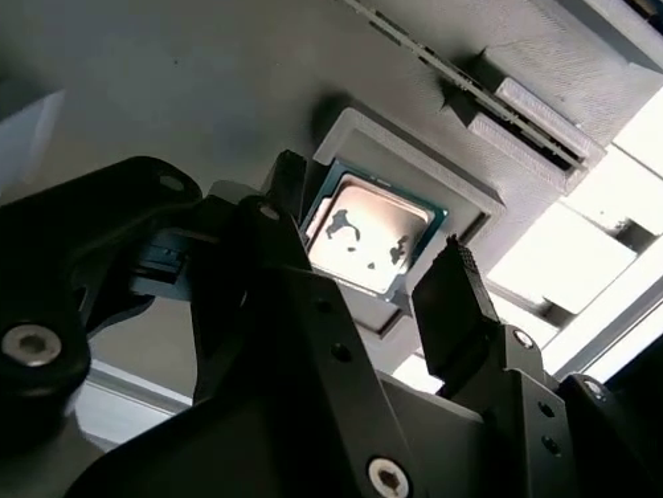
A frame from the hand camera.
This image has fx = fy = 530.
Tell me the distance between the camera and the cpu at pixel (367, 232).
15.2 cm.
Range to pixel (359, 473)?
6.1 cm.
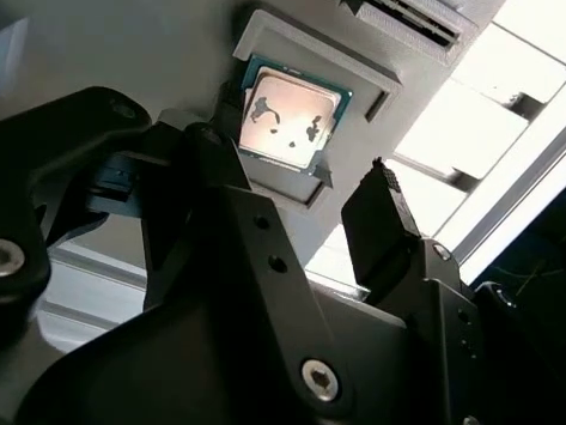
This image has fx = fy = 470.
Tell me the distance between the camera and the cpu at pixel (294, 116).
16.2 cm.
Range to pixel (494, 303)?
11.1 cm.
